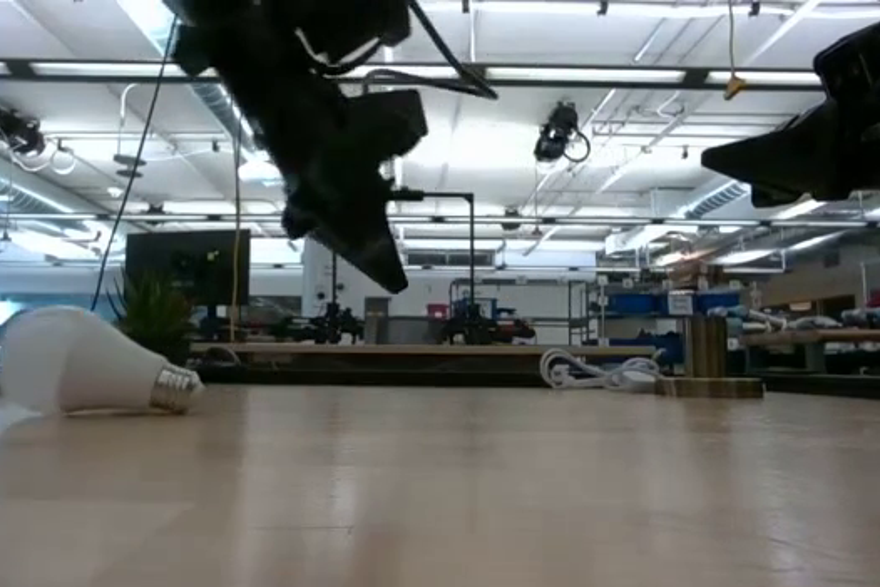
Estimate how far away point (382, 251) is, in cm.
37.8
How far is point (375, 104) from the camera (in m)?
0.370
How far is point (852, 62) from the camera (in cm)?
37.7
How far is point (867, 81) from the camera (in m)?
0.371
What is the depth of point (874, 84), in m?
0.330
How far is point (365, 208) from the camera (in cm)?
37.4
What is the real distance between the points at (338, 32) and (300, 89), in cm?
4.6
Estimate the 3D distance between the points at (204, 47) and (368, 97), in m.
0.110
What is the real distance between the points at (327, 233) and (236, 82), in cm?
11.1
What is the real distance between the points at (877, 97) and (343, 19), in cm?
35.6
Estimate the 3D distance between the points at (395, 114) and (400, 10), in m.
0.111
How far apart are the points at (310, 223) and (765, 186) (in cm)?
35.5
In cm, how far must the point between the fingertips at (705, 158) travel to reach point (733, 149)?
1.9
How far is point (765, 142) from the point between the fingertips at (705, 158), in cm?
3.8
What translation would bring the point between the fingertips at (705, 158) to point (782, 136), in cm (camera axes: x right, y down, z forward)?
4.0, -0.8, -2.6
